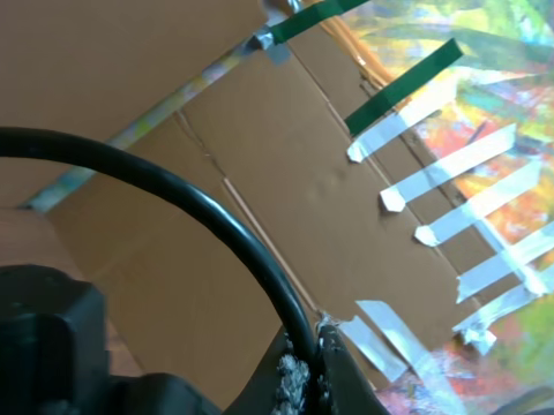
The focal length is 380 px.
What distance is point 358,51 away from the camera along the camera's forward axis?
867mm

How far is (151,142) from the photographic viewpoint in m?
0.967

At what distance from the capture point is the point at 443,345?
79.5 centimetres

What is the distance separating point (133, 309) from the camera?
37.77 inches

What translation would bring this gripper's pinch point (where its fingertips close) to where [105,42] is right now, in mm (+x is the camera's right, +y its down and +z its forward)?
(-300, -318, 576)

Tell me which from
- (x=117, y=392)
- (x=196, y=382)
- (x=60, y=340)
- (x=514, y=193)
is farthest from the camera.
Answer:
(x=196, y=382)

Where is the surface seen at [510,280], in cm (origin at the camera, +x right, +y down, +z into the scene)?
(51.3, 16.1, 77.2)

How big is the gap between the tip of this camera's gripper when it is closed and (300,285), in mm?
787

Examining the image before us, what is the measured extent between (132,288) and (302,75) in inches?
26.31

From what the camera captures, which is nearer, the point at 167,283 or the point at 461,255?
the point at 461,255

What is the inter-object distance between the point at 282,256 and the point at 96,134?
0.500 metres

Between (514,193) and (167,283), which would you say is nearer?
(514,193)

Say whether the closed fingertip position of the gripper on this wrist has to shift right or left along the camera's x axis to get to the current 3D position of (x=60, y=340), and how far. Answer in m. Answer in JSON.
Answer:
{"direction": "left", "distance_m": 0.119}

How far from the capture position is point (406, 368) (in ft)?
2.654

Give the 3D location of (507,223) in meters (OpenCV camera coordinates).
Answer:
(0.508, 0.034, 0.779)

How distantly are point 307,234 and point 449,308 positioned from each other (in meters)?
0.357

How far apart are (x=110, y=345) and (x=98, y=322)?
79.4 cm

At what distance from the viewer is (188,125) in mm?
946

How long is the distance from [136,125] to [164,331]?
0.506 metres

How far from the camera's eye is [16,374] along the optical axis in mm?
200

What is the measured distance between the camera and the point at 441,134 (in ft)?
2.679

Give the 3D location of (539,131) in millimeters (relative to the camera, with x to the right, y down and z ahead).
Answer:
(582, -168, 773)

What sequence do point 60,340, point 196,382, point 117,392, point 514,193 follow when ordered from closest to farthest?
1. point 60,340
2. point 117,392
3. point 514,193
4. point 196,382

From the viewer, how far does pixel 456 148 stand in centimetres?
80.8

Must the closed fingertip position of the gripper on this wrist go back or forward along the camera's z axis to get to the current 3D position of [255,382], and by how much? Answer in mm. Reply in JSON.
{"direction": "back", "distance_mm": 30}

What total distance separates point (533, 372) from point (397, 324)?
30.8cm
